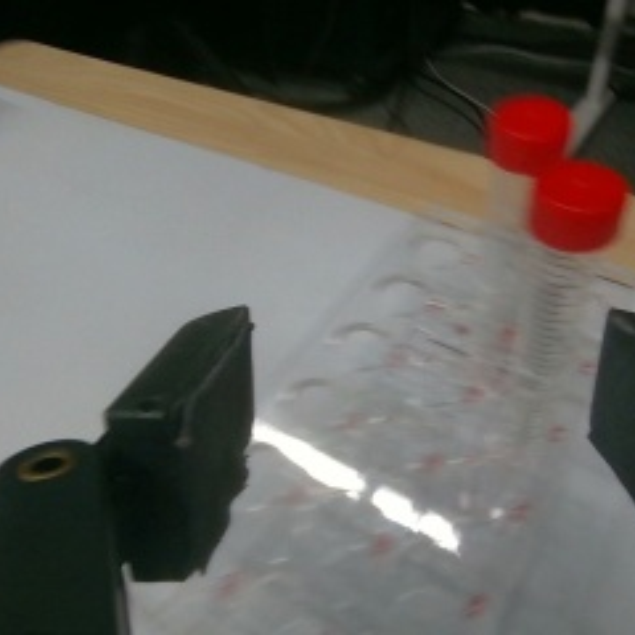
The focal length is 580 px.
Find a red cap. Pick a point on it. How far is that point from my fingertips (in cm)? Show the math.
Where the fingertips would meet: at (412, 350), depth ≈ 11.2 cm
Red cap: at (580, 194), depth ≈ 12.1 cm
Forward = object depth − fingertip depth = 12.1 − 11.2 = 0.9 cm
Right of the fingertips ≈ 3.6 cm
Down from the fingertips ≈ -3.2 cm
Straight-line distance = √(forward² + right² + down²) = √(0.9² + 3.6² + (-3.2)²) = 4.9 cm
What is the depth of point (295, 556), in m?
0.13
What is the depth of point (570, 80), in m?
1.66
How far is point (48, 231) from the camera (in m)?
0.33
